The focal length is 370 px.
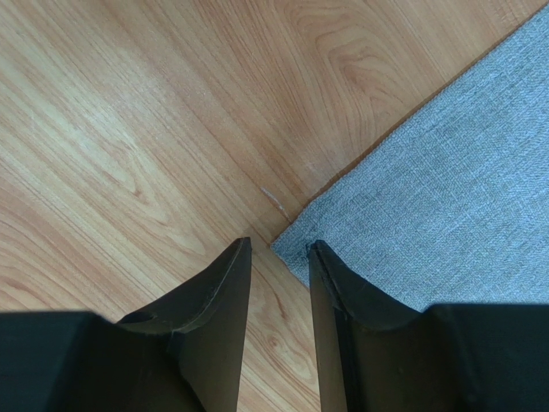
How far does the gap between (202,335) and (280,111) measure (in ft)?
0.32

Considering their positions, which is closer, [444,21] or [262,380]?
[444,21]

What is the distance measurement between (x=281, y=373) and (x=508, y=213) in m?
0.12

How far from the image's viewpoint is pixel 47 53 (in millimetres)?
127

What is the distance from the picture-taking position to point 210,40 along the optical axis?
130mm

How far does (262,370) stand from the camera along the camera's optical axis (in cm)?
17.1

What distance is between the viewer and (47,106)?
0.13 metres

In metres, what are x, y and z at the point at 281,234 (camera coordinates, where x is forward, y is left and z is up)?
(0.152, -0.003, -0.012)

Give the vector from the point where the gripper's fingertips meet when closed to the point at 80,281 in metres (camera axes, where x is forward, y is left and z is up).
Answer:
(0.001, 0.081, -0.014)

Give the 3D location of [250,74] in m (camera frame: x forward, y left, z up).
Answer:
(0.134, 0.009, 0.048)

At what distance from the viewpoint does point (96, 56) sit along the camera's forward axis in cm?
12.8

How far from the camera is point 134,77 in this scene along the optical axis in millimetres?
131

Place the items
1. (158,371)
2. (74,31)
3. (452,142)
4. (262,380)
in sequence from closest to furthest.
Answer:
(158,371), (74,31), (452,142), (262,380)

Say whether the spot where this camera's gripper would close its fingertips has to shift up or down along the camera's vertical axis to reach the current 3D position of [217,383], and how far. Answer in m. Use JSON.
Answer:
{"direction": "down", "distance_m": 0.020}

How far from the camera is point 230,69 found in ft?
0.44

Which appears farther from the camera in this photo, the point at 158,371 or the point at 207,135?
the point at 207,135

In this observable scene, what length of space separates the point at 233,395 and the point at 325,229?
0.08 m

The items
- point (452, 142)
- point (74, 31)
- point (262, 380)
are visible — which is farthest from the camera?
point (262, 380)

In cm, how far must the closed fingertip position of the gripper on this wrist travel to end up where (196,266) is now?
3.5

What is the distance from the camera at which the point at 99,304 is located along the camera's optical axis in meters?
0.15

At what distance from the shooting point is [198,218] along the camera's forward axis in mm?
148

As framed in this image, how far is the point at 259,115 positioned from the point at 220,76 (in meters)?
0.02

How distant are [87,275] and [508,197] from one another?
0.18 m

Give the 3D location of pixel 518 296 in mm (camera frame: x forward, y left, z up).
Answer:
(173, -116, -43)

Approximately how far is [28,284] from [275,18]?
0.14 m

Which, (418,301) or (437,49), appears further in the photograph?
(418,301)

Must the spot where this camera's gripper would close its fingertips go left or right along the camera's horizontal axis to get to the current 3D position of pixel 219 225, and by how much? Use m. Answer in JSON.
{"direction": "left", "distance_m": 0.024}
